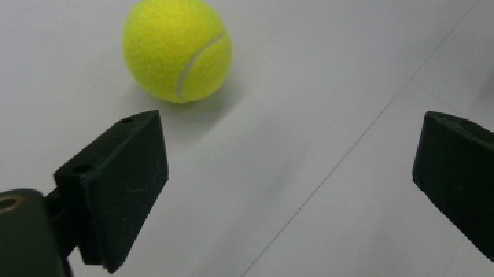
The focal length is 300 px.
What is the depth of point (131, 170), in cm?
7.8
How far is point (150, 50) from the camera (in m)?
0.161
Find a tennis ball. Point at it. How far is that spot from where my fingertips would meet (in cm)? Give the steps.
Where the fingertips would meet: at (284, 139), depth ≈ 10.8 cm
Tennis ball: at (176, 47), depth ≈ 16.1 cm
Forward = object depth - fingertip depth = 16.1 - 10.8 = 5.3 cm
Right of the fingertips ≈ -5.6 cm
Down from the fingertips ≈ -5.2 cm
Total distance = sqrt(forward^2 + right^2 + down^2) = sqrt(5.3^2 + (-5.6)^2 + (-5.2)^2) = 9.3 cm
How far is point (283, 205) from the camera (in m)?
0.190
